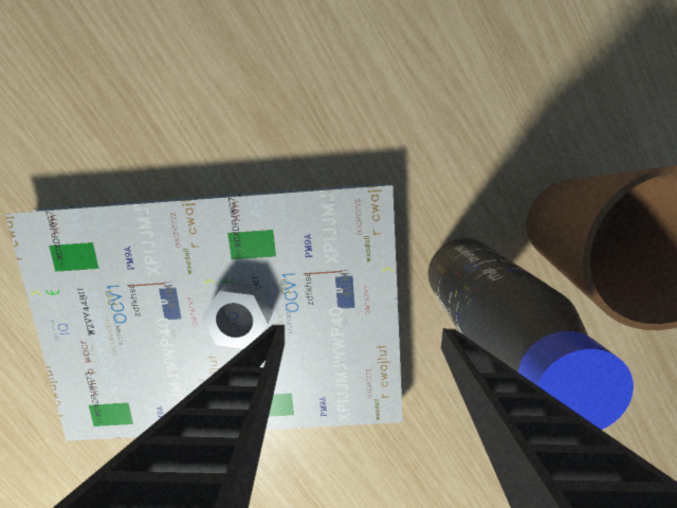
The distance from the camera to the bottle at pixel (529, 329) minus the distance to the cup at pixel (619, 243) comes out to -8.9 centimetres.
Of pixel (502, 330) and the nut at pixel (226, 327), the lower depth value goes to pixel (502, 330).
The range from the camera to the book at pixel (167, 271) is 23.6 centimetres.
